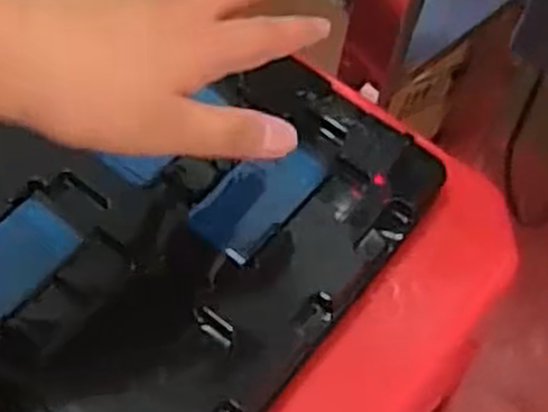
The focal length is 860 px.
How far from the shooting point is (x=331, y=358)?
46.0 centimetres

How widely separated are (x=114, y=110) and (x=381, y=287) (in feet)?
0.718

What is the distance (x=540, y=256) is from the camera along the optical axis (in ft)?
3.370

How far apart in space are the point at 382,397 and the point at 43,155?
0.734 ft

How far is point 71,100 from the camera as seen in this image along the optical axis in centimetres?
31.3

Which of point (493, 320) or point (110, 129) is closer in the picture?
point (110, 129)

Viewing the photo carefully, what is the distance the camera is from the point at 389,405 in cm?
44.9

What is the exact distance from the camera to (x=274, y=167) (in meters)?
0.476

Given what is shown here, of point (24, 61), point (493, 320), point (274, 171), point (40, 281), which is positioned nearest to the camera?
point (24, 61)

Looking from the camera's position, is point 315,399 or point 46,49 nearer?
point 46,49

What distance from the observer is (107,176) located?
464mm

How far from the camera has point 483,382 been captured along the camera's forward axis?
3.135 feet

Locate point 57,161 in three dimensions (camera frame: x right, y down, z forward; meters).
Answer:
(-0.118, -0.025, 0.464)

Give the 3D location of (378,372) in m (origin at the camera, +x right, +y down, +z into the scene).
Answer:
(0.055, 0.088, 0.455)

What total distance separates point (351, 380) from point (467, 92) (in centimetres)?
50.4

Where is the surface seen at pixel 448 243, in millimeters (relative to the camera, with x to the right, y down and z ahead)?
(100, 21, 500)

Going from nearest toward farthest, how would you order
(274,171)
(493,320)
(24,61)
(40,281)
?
(24,61) < (40,281) < (274,171) < (493,320)

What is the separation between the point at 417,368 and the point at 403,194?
9.4 centimetres

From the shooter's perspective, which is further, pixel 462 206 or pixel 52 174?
pixel 462 206

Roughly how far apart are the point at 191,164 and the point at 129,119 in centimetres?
15.3

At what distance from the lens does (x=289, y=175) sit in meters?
0.474

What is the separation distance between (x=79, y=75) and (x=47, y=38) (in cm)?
1.7

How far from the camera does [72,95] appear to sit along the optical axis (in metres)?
0.312
